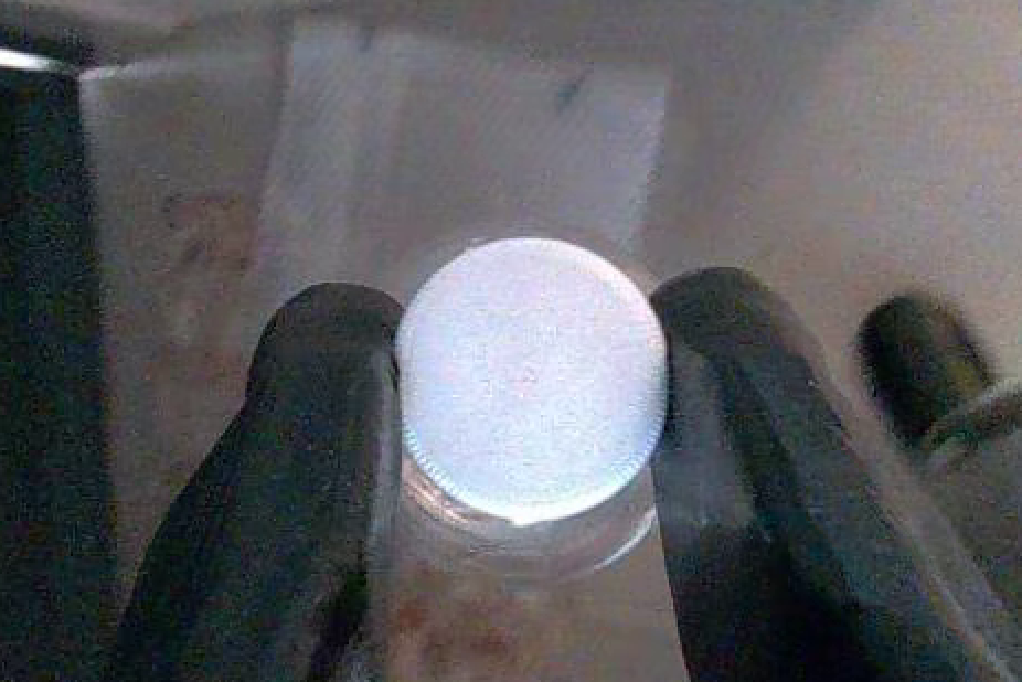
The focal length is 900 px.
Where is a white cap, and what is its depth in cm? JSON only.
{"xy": [533, 352], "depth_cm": 9.2}
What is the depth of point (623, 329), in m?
0.092
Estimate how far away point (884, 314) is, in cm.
58.3
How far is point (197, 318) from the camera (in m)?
0.804
